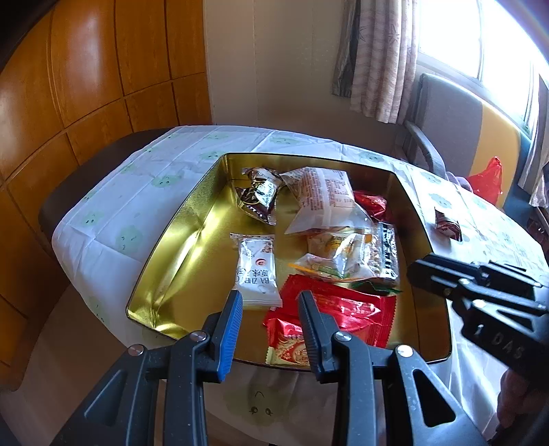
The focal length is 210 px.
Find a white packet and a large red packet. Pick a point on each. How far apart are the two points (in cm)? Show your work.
White packet: at (257, 271), depth ≈ 20.5 cm
Large red packet: at (347, 309), depth ≈ 17.8 cm
Offset across the image ≈ 8.9 cm
Depth offset = 20.5 - 17.8 = 2.7 cm
Straight-line distance = sqrt(offset across the image^2 + depth offset^2) = sqrt(8.9^2 + 2.7^2) = 9.3 cm
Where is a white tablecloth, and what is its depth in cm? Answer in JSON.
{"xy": [113, 192], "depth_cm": 35.6}
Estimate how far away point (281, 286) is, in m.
0.215
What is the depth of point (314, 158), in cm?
29.5
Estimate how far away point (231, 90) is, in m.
1.310
